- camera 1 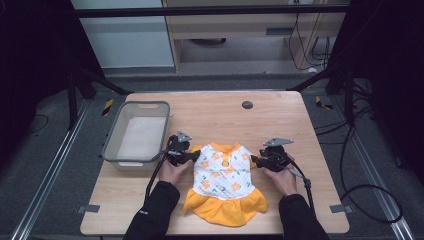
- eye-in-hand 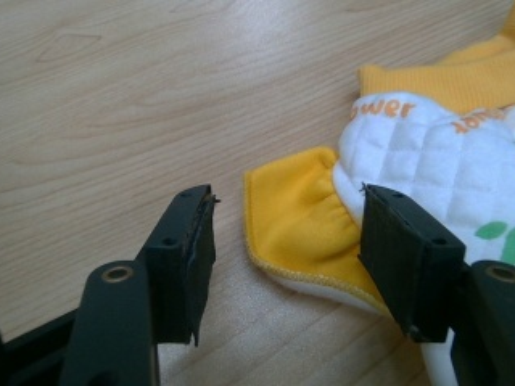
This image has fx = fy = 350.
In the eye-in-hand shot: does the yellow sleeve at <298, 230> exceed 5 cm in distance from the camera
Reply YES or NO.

YES

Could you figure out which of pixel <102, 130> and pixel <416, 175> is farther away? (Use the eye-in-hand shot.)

pixel <102, 130>

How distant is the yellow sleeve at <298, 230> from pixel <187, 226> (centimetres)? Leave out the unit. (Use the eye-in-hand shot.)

3.3

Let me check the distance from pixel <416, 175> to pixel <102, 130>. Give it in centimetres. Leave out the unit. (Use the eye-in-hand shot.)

12.1

